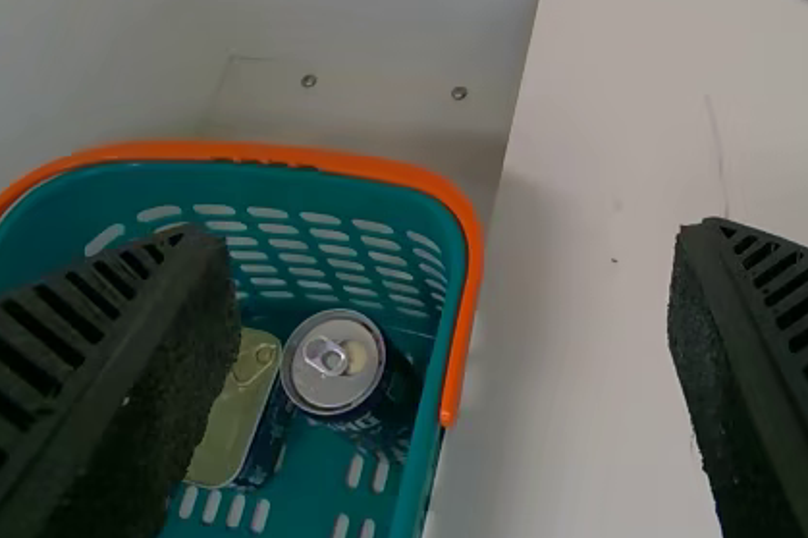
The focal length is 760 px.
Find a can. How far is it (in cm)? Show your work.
Location: (346, 378)
Edge pixels: (330, 426), (380, 331)
Apparent size = √((380 − 330)² + (426 − 331)²) = 107 px
Physical size ≈ 5.3 cm
Depth = focal length × physical size ÷ apparent size = 760 × 5.3 ÷ 107 = 37.6 cm
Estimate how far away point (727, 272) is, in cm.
10.3
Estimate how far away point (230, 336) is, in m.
0.117
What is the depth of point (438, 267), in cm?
43.8
